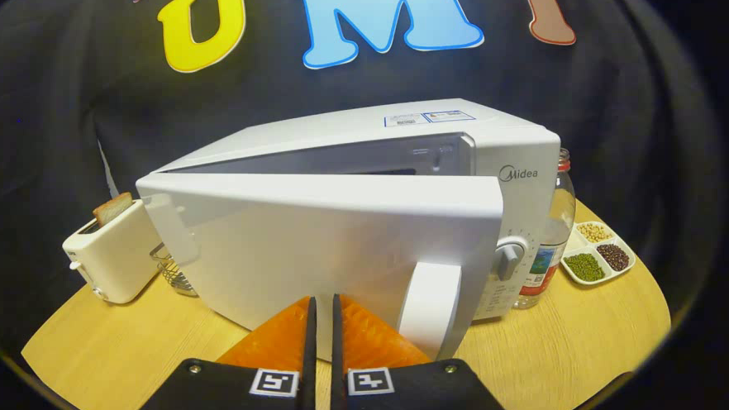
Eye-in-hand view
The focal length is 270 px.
whats closer to the camera point <272, 369> or point <507, 97>

Point <272, 369>

At what distance from the camera does point <242, 264> appear (metres)?

0.174 m

How far back from point <397, 140> is point <446, 76> along the optical axis (metres)?

0.251 m

the depth at point <191, 231> (metres)?

0.186 m

Looking at this photo, what's the depth of point <262, 347> (metres)?

0.086 m

Point <272, 369> is how far from point <397, 140> (metres)?

0.157 m

